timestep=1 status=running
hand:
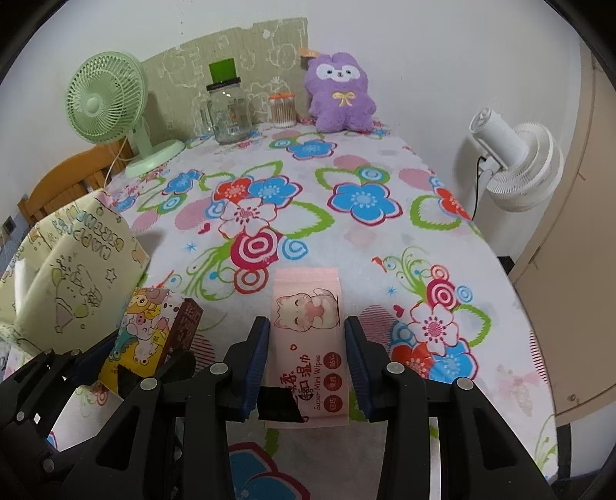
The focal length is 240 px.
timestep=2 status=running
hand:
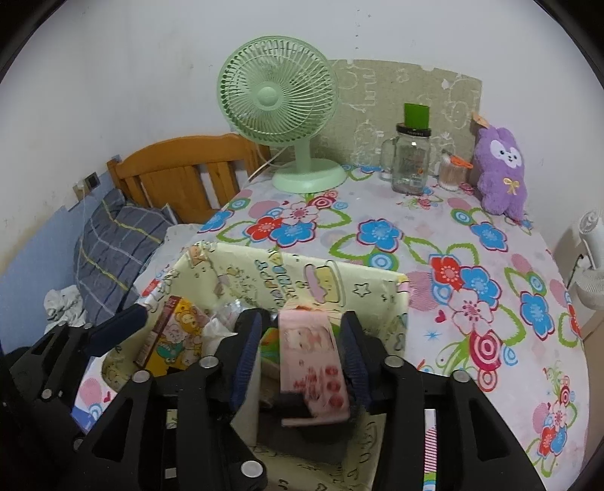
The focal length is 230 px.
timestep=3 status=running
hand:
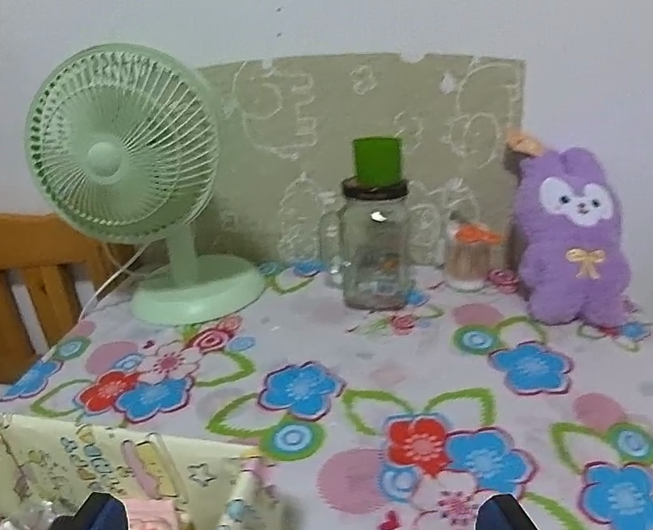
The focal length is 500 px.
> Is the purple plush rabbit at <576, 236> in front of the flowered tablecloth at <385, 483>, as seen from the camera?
no
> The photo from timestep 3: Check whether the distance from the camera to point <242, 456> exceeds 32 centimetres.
no
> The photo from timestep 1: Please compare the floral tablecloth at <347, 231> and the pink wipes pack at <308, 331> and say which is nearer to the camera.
the pink wipes pack
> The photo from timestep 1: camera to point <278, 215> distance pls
about 24.2 centimetres
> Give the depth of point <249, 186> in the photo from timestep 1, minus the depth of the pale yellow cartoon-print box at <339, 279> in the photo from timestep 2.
11.6 centimetres
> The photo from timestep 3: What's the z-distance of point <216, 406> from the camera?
about 41.2 centimetres
